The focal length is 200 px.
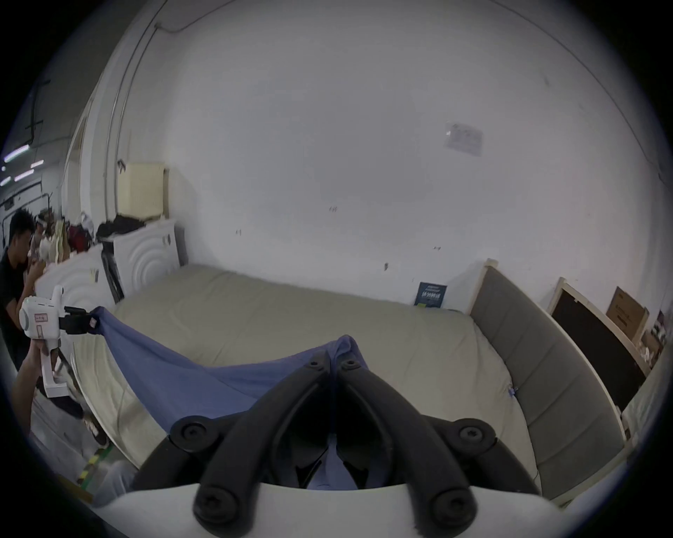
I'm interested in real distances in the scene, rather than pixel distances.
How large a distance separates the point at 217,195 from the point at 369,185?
1.025 metres

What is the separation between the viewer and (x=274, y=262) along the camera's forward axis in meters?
1.255

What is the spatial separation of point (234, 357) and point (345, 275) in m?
0.767

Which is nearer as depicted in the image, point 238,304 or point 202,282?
point 238,304

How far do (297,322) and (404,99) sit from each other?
130.1cm

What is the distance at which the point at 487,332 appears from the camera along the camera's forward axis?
2.534 feet

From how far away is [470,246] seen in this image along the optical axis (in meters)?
0.993

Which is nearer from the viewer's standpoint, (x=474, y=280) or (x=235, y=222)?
(x=474, y=280)

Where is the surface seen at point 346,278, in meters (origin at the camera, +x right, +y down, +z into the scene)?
(0.059, 0.056, 1.202)

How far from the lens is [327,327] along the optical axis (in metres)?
0.878

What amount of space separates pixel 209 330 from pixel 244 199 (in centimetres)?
83.3

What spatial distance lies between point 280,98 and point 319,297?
1.254 metres

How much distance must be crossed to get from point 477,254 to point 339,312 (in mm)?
881

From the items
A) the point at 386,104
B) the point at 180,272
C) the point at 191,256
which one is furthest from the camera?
the point at 191,256

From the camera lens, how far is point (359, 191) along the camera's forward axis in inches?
40.20

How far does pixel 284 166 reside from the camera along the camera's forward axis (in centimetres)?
104.0

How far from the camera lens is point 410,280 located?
1.134 m

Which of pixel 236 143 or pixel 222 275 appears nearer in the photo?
pixel 236 143

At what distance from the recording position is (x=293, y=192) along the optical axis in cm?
108.5

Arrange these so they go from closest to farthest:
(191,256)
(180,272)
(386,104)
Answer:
(386,104) → (180,272) → (191,256)

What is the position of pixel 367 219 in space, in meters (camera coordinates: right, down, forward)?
(0.168, -0.275, 1.065)

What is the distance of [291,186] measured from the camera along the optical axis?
107.6cm

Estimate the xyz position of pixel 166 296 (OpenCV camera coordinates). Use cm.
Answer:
(-101.0, 16.1, 89.2)
